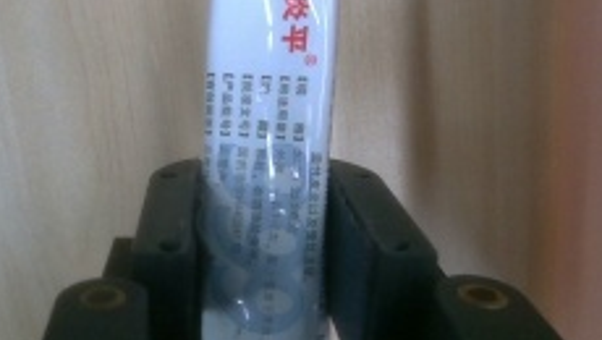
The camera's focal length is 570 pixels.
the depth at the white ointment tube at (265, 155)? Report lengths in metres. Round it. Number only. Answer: 0.08
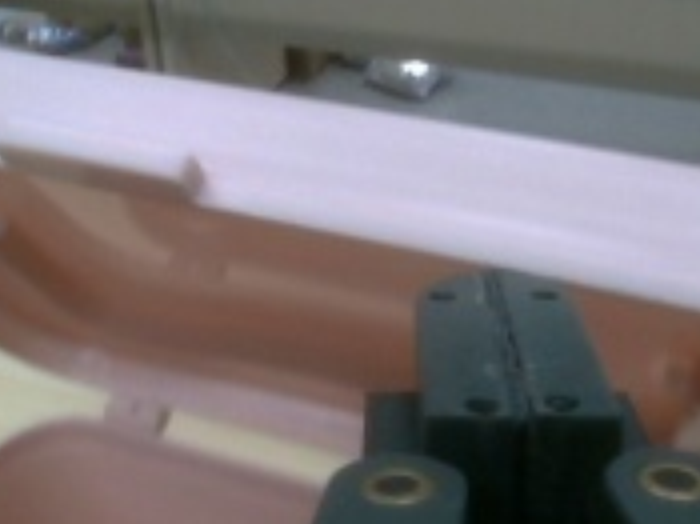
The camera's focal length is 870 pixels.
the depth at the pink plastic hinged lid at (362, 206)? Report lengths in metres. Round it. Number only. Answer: 0.12
